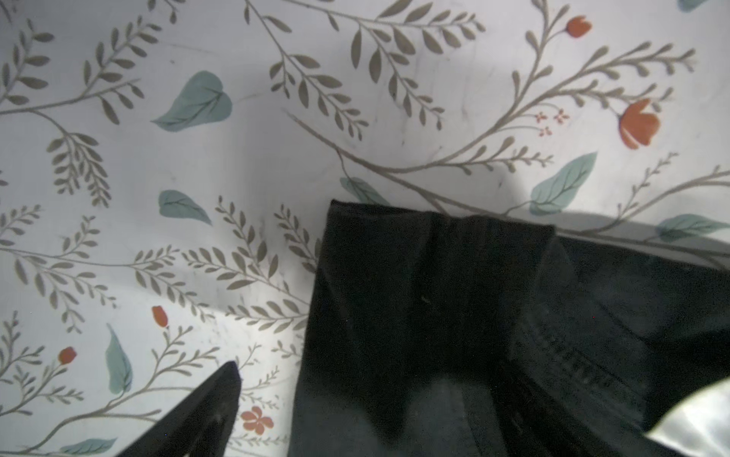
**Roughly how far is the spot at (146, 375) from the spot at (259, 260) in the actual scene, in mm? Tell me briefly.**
It's about 79 millimetres.

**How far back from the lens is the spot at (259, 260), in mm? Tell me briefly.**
The spot at (259, 260) sits about 111 millimetres away.

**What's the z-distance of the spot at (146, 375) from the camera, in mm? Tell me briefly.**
Approximately 121 millimetres.

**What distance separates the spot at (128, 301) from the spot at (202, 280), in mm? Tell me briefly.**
36 millimetres

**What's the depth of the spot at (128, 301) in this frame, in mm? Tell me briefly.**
About 116 millimetres.

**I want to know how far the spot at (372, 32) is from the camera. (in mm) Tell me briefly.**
Maybe 97 millimetres.

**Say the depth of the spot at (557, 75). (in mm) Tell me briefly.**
Close to 98 millimetres.

